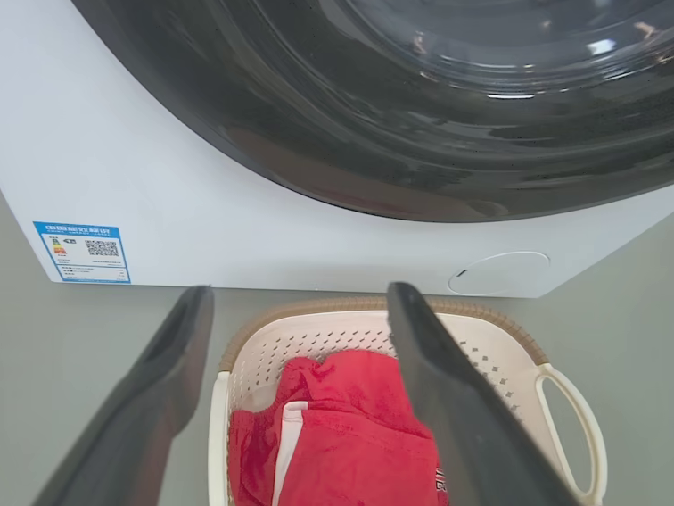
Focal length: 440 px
Input: Checking: how far is the spot at <89, 342> from my camera right now (mm)? Format: JSON
Output: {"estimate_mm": 446}
Input: Who's closer to the camera, the spot at <665, 496> or the spot at <31, 29>? Format: JSON
Output: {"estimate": "spot at <31, 29>"}
Input: What's the range from the camera to the spot at <624, 477> (mm)? Format: JSON
Output: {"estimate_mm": 516}
Input: How far into the scene is the spot at <626, 425>, counting from the camera (mm)? Format: JSON
Output: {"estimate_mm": 552}
Input: Tell me how far into the scene the spot at <8, 19> sits, measured from the camera. Give it in mm. Format: JSON
Output: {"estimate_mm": 204}
Input: So how far away from us is the spot at <143, 97> in this picture (mm)? Format: JSON
Output: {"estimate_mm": 257}
